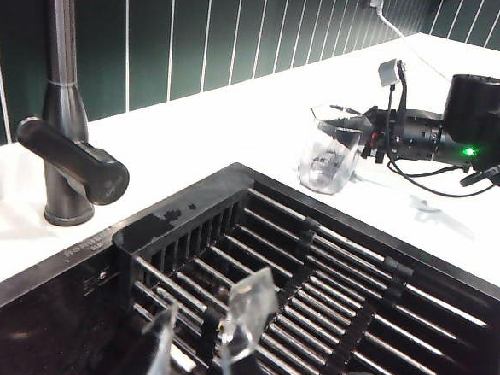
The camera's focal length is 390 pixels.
What's the camera depth reading for the faucet?
The faucet sits about 311 millimetres away.

For the next grasp on the faucet, shift left or shift right?
Left for the faucet.

